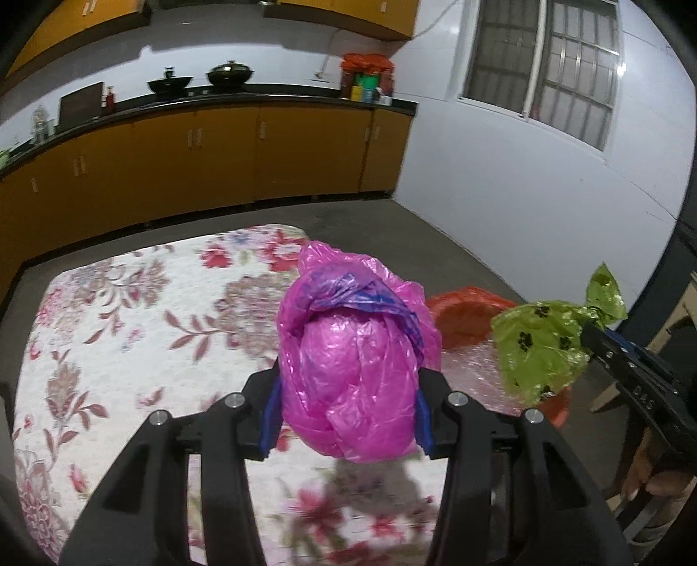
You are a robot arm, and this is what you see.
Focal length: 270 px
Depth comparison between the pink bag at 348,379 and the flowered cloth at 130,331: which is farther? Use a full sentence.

Checking the pink bag at 348,379 against the flowered cloth at 130,331, the farther from the camera turns out to be the flowered cloth.

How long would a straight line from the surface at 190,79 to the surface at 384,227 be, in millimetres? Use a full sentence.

Between the surface at 190,79 and the surface at 384,227, the distance is 1663mm.

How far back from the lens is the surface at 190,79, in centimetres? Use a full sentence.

The range from the camera to the surface at 190,79 is 108.0cm.

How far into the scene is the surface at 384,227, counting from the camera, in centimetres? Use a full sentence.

Along the camera's viewing axis, the surface at 384,227 is 175.5cm out.

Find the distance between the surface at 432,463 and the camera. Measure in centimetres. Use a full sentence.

The distance between the lens and the surface at 432,463 is 20.9cm.

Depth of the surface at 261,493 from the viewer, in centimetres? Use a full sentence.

From the lens, the surface at 261,493 is about 16.9cm away.

